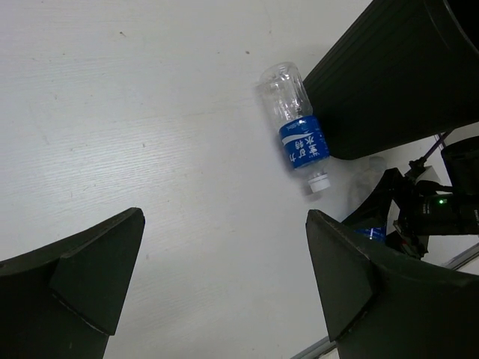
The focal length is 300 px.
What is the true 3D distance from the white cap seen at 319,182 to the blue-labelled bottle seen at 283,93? 15.3 cm.
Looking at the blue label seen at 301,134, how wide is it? 6.1 cm.
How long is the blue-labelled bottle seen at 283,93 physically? 20.7 cm.
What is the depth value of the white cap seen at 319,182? 45.0 cm.
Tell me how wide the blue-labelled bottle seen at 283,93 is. 6.1 cm.
